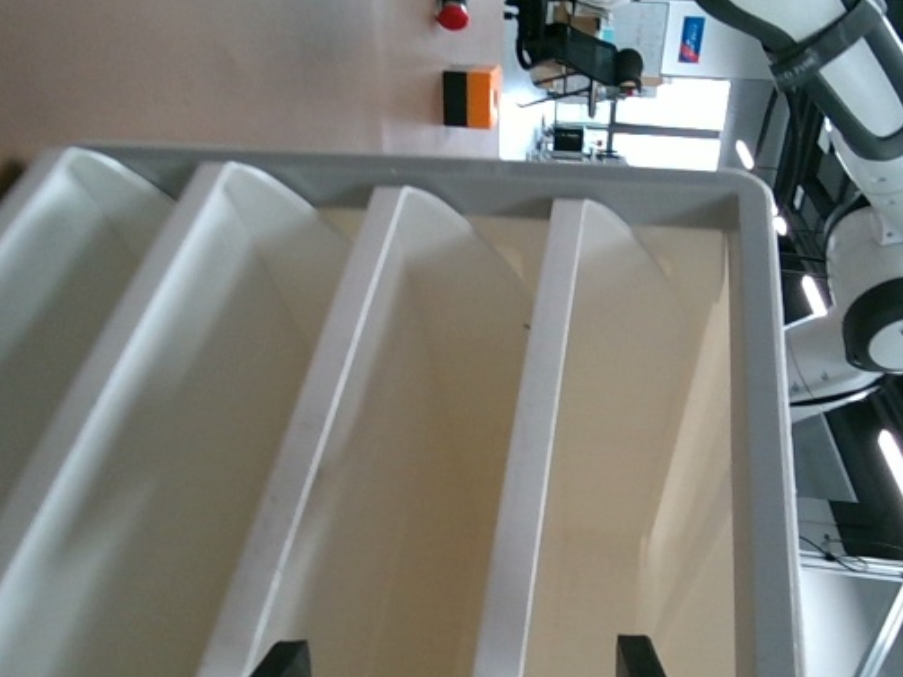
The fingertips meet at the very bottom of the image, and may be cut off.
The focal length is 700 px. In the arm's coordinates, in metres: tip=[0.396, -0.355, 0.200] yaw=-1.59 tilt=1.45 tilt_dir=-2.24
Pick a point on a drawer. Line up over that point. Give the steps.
Drawer: at (523, 557)
Going straight down, the gripper lands at: (466, 665)
Error right in the image: about 0.028 m
Error up in the image: about 0.006 m
Image right, in the arm's axes = (cos(yaw), sin(yaw)) = (cos(-1.59), sin(-1.59)) = (-0.019, -1.000)
Image up, in the arm's axes = (-sin(yaw), cos(yaw)) = (1.000, -0.019)
Move = error right * image right + error up * image up = 0.028 * (-0.019, -1.000) + 0.006 * (1.000, -0.019) = (0.005, -0.028) m
Target = tip + move = (0.396, -0.355) + (0.005, -0.028) = (0.401, -0.383) m
Distance to move = sqrt(0.005^2 + (-0.028)^2) = 0.028 m
Lined up to begin with (within 0.02 m)? 0.028 >= 0.02, so no
